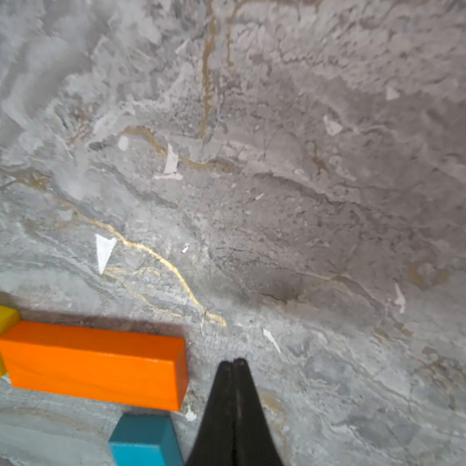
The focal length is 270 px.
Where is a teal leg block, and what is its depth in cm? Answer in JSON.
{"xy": [142, 441], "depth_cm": 13.6}
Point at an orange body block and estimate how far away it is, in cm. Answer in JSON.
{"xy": [120, 367], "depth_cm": 12.1}
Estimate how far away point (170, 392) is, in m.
0.121
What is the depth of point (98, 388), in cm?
12.8
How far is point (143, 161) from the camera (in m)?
0.105
